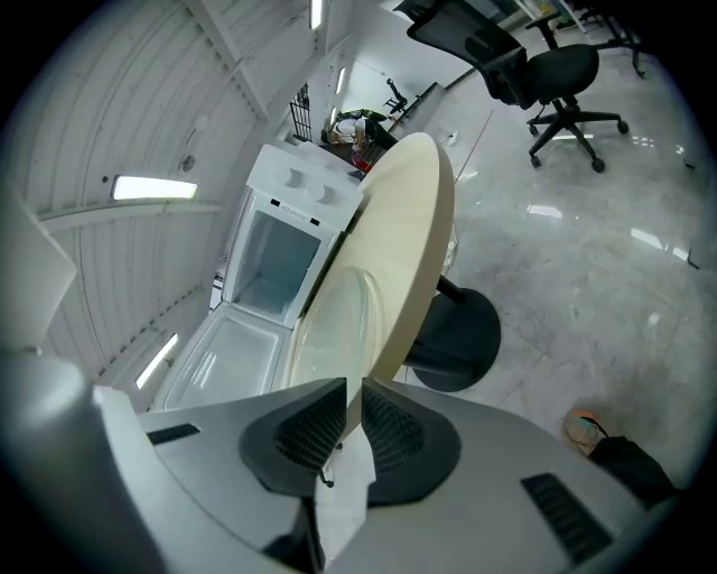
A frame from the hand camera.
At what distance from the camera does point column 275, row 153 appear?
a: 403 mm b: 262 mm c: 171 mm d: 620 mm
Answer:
b
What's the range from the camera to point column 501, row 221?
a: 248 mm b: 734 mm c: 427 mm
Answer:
b
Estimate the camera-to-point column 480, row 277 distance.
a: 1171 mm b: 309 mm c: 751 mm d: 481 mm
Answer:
c
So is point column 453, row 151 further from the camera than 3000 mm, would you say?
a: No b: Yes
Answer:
a
